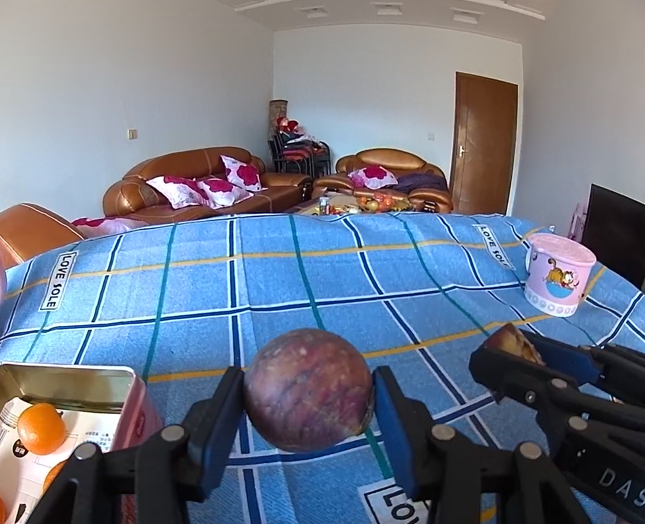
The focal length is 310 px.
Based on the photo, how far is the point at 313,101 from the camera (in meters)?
3.957

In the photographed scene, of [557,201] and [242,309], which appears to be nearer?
[242,309]

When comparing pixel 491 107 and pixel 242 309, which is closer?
pixel 242 309

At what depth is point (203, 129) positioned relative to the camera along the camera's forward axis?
2.939 m

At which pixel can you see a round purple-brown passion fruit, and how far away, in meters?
(308, 388), 0.092 meters

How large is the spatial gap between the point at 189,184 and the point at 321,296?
2167mm

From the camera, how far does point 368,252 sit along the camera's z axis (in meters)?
0.376

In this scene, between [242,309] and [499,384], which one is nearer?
[499,384]

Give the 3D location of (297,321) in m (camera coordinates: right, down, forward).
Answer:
(-0.023, 0.055, 0.277)

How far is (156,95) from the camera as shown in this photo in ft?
7.379

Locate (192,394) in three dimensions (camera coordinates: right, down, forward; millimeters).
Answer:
(-93, 93, 191)

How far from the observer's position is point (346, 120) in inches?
154.74

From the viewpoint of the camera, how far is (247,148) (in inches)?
146.74

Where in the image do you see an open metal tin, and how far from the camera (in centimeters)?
(64, 381), 14.5 centimeters

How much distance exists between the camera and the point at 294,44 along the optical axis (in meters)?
3.701

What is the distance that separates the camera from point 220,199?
7.591ft

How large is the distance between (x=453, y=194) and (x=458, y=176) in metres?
0.251

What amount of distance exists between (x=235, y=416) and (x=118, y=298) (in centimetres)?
26.8

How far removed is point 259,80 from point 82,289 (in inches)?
169.18
